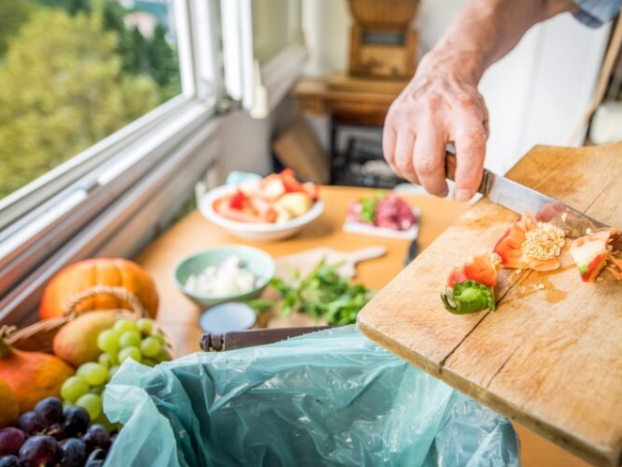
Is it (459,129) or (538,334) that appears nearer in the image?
(538,334)

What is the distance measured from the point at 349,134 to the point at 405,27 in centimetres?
83

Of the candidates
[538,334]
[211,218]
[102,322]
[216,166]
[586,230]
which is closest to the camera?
[538,334]

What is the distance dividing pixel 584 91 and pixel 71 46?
234 cm

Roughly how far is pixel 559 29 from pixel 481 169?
2165 mm

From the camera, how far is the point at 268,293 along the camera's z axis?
1.14 metres

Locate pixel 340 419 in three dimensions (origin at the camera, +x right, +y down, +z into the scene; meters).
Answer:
(0.04, 0.25, 0.66)

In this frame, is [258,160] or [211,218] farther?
[258,160]

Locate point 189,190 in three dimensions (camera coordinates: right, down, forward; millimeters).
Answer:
(-422, -152, 1813)

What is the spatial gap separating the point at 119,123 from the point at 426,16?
6.95 feet

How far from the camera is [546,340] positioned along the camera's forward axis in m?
0.51

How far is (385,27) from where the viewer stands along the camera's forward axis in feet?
9.05

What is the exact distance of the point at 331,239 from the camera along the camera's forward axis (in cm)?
137

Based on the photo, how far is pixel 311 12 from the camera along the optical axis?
3.06 meters

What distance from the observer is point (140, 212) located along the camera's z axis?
4.59ft

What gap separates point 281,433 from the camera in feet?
2.19

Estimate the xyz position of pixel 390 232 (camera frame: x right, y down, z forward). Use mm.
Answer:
(227, -4, 1364)

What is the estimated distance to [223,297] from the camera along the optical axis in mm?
1007

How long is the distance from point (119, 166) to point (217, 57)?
28.8 inches

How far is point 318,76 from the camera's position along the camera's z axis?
3.17 meters

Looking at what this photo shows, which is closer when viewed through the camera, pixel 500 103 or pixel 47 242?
pixel 47 242

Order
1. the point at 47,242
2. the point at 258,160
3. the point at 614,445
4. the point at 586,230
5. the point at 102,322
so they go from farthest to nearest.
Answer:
the point at 258,160
the point at 47,242
the point at 102,322
the point at 586,230
the point at 614,445

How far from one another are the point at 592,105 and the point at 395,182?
3.72 ft
